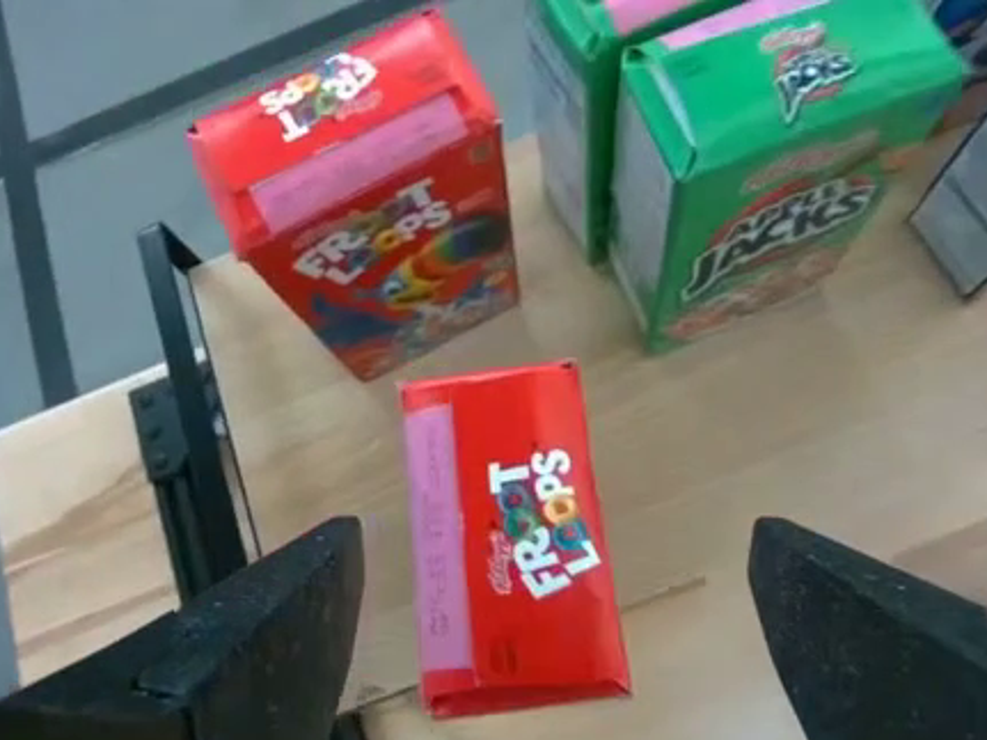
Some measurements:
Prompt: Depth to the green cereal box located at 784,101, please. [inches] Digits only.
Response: 6.7

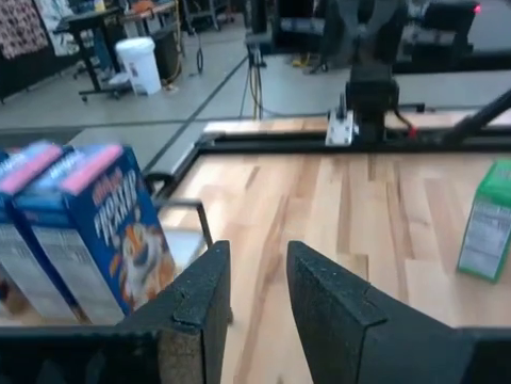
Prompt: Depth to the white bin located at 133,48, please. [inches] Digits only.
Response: 156.7

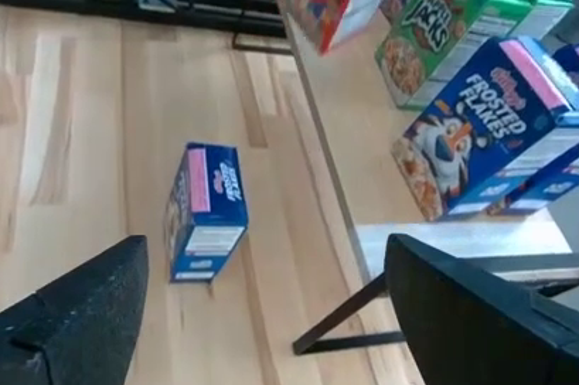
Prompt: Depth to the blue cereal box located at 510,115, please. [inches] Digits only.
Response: 10.9

